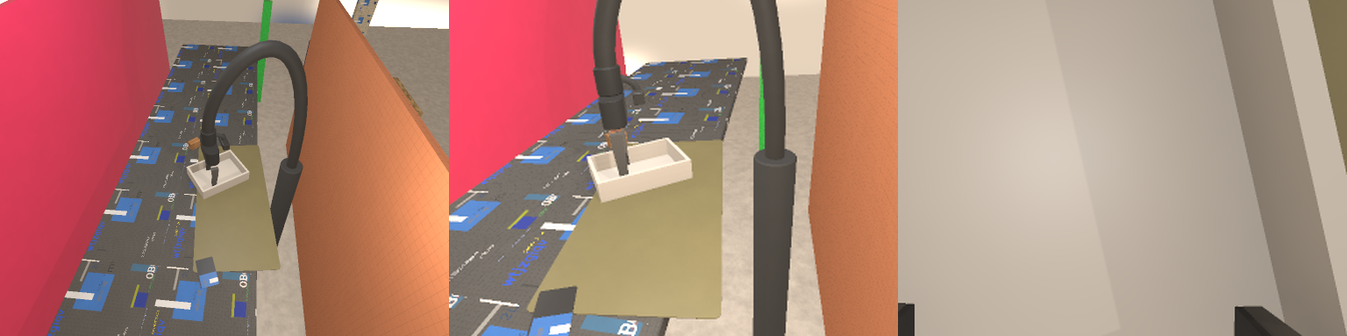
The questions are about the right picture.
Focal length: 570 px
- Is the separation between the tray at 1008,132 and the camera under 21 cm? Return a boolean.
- True
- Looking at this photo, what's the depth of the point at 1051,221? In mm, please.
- The camera is 163 mm from the point at 1051,221.
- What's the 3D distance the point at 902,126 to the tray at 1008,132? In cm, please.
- It's about 3.0 cm.
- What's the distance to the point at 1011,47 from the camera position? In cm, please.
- Its depth is about 15.9 cm.
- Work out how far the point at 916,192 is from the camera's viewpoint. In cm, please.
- It's 15.8 cm away.
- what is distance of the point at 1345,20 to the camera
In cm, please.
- 17.3 cm, roughly.
